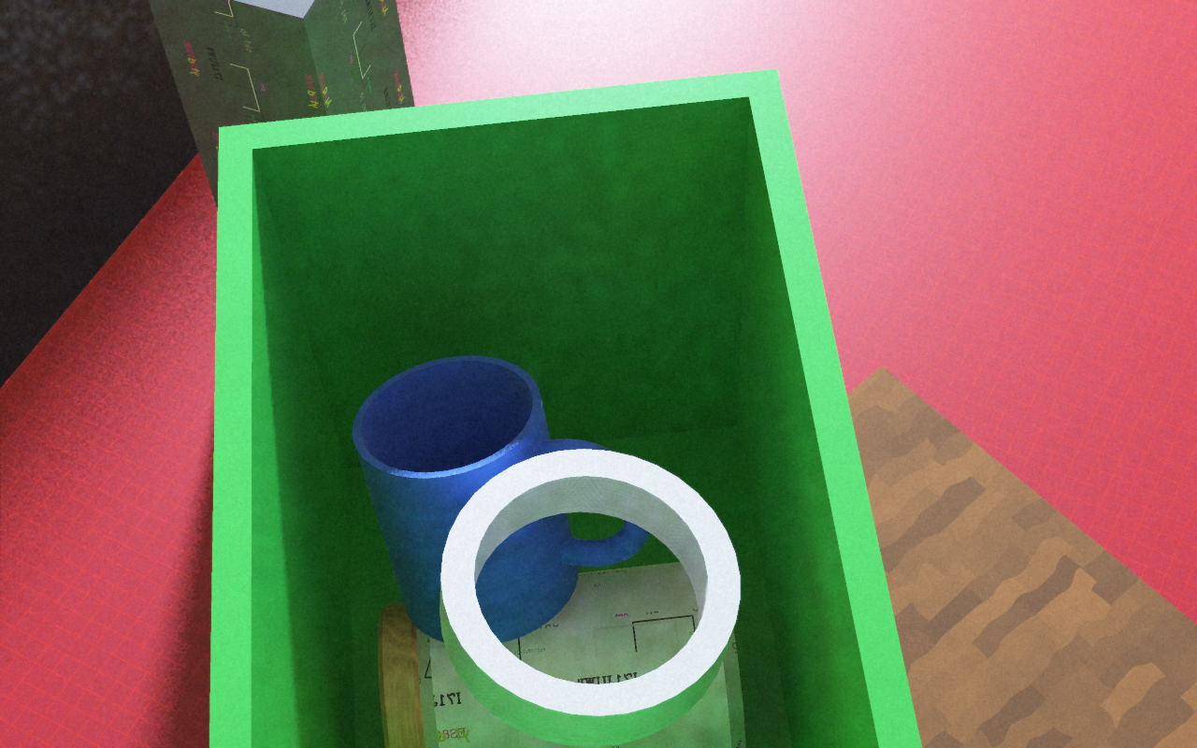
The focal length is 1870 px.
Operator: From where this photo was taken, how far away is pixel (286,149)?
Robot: About 660 millimetres from the camera.
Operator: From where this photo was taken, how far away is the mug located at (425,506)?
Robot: About 642 millimetres from the camera.
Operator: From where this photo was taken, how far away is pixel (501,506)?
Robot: About 617 millimetres from the camera.
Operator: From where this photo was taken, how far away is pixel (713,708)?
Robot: About 682 millimetres from the camera.
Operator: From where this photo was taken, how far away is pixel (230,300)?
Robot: About 621 millimetres from the camera.
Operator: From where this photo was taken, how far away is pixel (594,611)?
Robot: About 696 millimetres from the camera.
